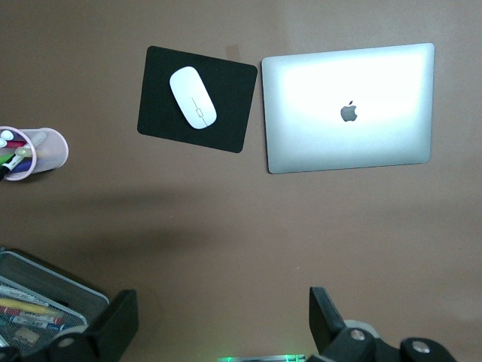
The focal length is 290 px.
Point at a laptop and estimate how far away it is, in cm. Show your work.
Pixel: (345, 108)
Edges: (265, 114), (432, 102)
Size in the image = √((432 - 265)² + (114 - 102)²) = 167 px
Physical size ≈ 30.1 cm
Distance from the camera = focal length · physical size / size in the image = 290 · 30.1 / 167 = 52.3 cm
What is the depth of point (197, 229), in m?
0.59
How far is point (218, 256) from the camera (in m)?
0.60
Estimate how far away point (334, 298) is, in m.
0.61
